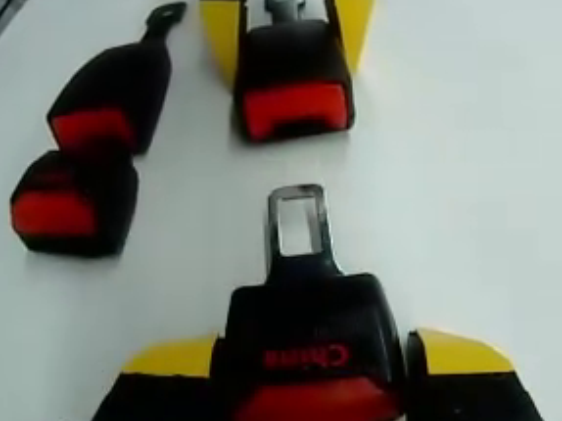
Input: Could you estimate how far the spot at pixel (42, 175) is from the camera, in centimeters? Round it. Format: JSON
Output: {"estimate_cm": 15}
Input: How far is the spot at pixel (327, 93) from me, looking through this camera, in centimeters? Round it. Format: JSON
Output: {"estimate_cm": 17}
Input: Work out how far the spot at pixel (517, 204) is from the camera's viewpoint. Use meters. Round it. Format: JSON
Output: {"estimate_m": 0.15}
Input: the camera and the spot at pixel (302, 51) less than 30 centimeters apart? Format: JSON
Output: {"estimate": true}
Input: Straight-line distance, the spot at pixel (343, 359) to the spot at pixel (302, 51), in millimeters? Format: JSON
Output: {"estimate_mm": 137}
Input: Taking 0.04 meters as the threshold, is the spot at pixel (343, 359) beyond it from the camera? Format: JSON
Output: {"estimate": true}
